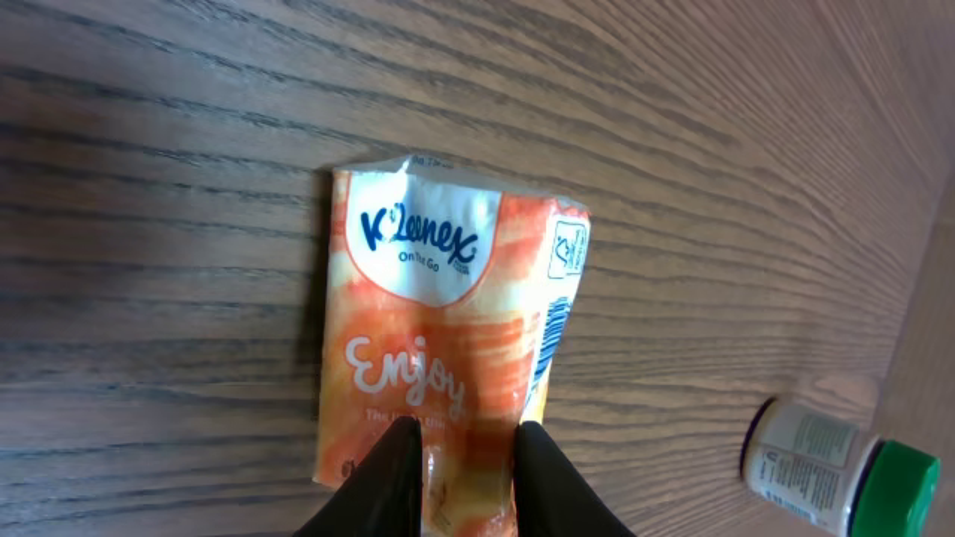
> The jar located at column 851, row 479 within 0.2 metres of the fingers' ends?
No.
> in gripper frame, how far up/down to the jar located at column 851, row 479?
0.152 metres down.
